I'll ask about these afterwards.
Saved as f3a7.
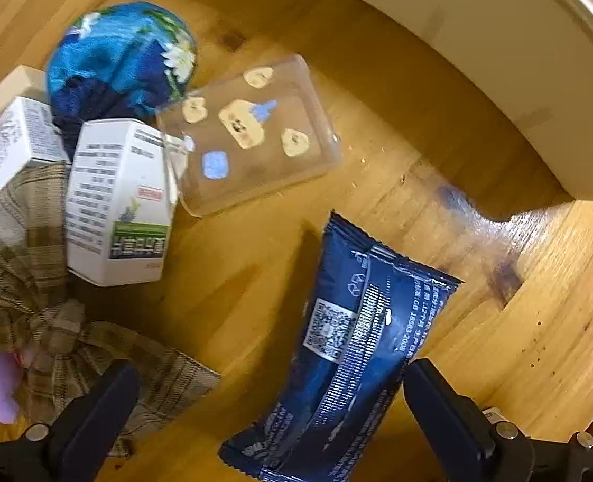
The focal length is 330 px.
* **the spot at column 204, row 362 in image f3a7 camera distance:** 13 cm
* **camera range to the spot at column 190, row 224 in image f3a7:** 13 cm
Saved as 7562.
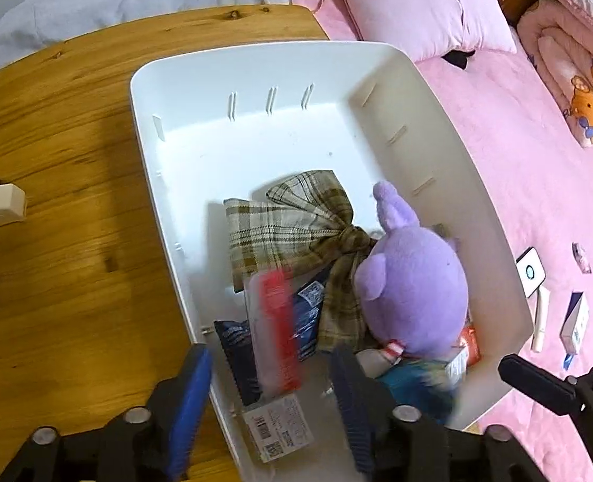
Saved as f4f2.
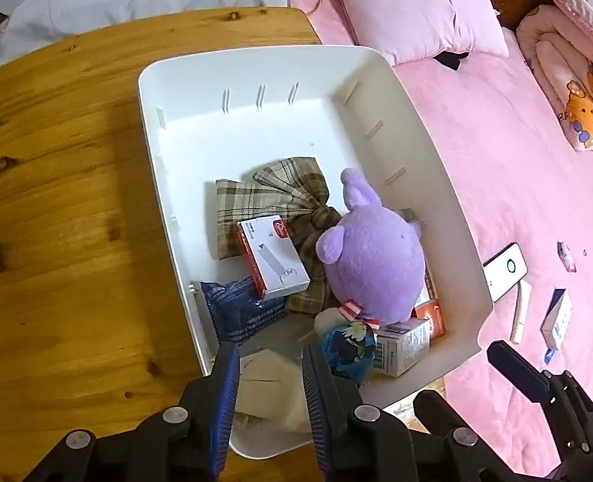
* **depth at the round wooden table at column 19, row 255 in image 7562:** 20 cm
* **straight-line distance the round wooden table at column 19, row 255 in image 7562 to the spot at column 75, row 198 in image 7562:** 7 cm
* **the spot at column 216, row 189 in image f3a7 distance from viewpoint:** 13 cm
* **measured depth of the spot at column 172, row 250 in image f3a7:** 14 cm
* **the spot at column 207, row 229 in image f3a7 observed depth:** 13 cm
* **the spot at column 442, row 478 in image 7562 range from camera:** 5 cm
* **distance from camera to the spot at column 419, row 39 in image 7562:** 49 cm
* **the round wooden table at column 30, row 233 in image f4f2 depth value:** 24 cm
